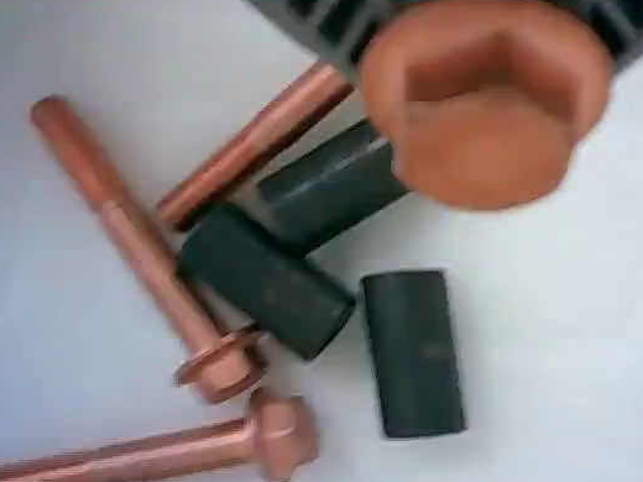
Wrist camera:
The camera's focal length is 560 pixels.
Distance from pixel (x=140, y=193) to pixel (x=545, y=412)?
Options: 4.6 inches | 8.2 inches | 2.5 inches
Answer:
8.2 inches
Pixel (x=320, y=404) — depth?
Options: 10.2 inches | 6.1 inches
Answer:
10.2 inches
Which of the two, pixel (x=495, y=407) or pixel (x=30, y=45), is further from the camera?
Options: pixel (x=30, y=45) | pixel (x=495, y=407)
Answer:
pixel (x=495, y=407)
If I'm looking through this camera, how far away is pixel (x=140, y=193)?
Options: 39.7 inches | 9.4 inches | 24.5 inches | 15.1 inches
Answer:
9.4 inches
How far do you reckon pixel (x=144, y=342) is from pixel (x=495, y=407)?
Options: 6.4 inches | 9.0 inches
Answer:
6.4 inches
